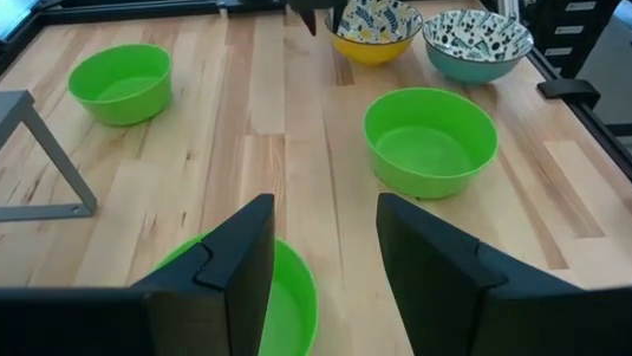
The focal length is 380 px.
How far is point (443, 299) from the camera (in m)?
0.070
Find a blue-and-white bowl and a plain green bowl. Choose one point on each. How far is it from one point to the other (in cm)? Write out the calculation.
Blue-and-white bowl: pixel (477, 41), depth ≈ 48.6 cm
Plain green bowl: pixel (430, 135), depth ≈ 40.3 cm
Difference in the image plane ≈ 15.2 cm
Depth difference = 48.6 − 40.3 = 8.3 cm
Straight-line distance = √(difference in the image plane² + depth difference²) = √(15.2² + 8.3²) = 17.3 cm
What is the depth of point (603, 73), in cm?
194.5
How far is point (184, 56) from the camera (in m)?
0.546
